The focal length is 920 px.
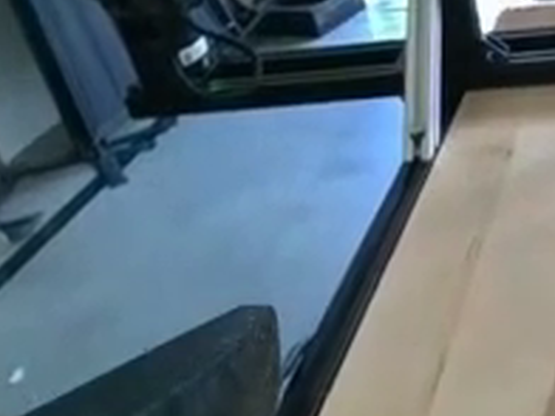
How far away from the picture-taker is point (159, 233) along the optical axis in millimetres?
2746

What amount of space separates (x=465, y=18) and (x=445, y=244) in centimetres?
23.0

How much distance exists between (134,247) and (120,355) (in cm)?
50.9

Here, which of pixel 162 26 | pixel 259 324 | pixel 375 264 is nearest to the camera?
pixel 259 324

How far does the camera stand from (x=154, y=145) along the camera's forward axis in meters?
3.37

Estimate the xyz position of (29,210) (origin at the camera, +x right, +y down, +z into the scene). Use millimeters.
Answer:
(-731, 6, 3131)

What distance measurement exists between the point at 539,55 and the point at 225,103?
27.3 cm

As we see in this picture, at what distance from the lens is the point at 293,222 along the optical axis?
2576 mm

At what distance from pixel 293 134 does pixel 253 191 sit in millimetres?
371

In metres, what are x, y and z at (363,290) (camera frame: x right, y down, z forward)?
(0.048, 0.044, 0.502)

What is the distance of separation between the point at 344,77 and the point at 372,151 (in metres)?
0.12

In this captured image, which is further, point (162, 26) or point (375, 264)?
point (162, 26)

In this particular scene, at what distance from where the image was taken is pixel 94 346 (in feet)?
7.59

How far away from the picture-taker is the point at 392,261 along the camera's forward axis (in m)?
0.52

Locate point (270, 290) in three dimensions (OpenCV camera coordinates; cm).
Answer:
(-0.5, 19.7, 230.0)

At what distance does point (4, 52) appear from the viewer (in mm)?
3421

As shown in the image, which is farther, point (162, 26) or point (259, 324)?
point (162, 26)

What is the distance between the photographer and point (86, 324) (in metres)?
2.42

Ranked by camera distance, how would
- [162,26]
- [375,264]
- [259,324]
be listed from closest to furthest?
[259,324], [375,264], [162,26]

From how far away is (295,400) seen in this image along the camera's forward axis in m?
0.44

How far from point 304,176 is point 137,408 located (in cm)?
273.0

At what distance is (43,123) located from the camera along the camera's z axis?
3584mm
